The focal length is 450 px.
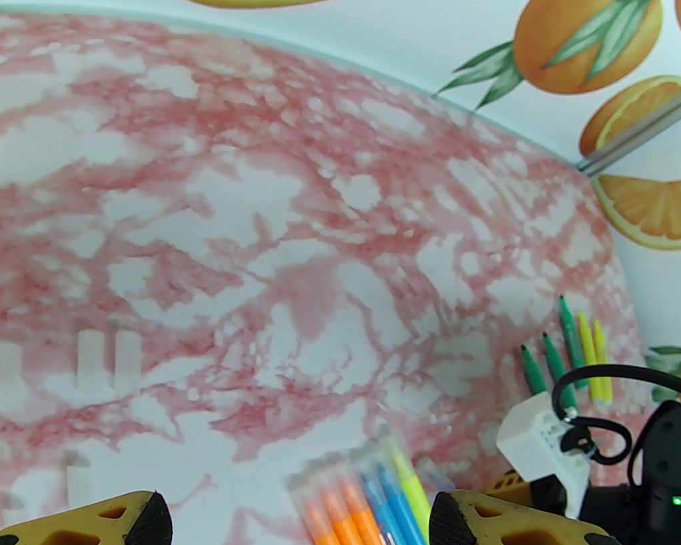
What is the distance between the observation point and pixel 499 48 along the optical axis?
50.8 cm

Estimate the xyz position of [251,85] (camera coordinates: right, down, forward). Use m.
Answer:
(-0.077, -0.170, 0.380)

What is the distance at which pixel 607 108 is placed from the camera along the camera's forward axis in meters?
0.636

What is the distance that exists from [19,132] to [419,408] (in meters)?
0.368

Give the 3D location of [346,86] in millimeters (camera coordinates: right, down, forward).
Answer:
(10, -198, 453)

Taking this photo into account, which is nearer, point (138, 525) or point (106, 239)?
point (138, 525)

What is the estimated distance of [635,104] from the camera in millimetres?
627

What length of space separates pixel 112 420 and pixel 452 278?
1.034ft

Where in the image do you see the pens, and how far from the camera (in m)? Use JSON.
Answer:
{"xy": [570, 350], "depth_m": 0.491}

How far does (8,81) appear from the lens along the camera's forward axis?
25.4 cm

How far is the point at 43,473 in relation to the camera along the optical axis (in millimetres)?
188

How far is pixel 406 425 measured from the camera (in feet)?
1.080

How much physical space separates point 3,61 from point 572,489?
1.724 ft

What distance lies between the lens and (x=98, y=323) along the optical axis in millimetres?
239

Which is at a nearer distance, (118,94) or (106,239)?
(106,239)

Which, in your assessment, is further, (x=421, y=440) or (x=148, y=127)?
(x=421, y=440)

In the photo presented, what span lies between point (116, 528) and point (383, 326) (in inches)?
11.67

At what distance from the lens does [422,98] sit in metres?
0.527
